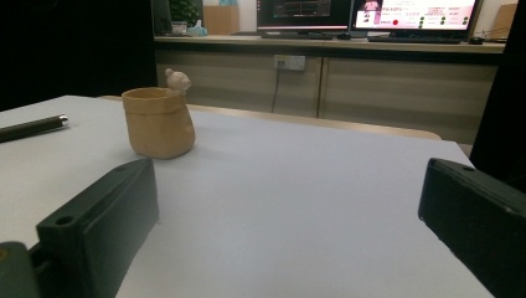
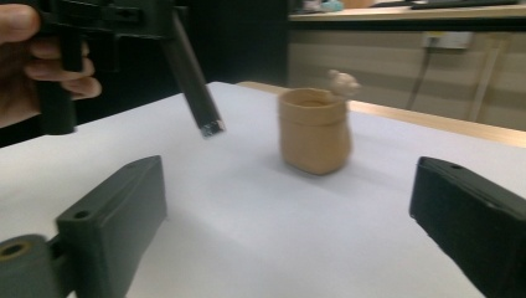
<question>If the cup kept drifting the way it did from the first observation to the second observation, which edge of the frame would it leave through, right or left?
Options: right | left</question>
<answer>right</answer>
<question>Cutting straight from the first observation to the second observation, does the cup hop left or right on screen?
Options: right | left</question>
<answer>right</answer>
